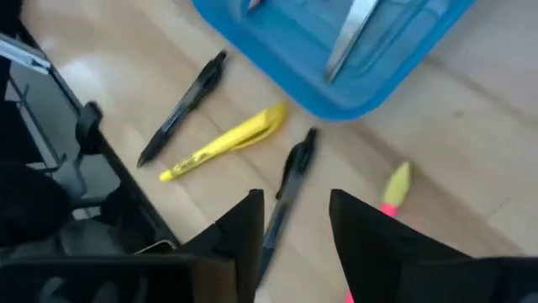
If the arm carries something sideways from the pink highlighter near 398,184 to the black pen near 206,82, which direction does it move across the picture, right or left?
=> left
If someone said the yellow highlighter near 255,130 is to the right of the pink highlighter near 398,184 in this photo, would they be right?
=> no
